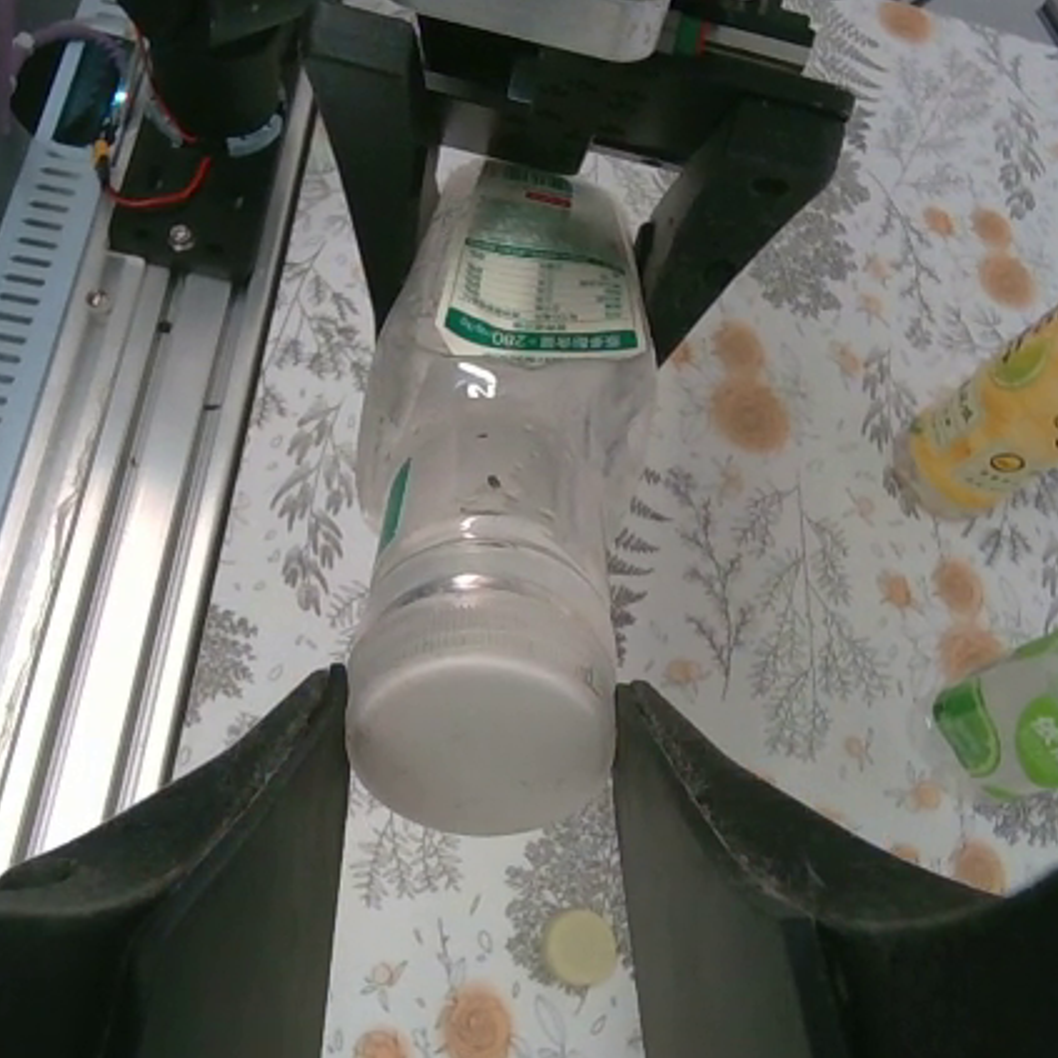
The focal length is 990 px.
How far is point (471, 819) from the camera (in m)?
0.149
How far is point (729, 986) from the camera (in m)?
0.078
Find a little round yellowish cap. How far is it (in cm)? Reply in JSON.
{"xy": [571, 944], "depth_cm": 41.0}
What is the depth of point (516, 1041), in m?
0.393
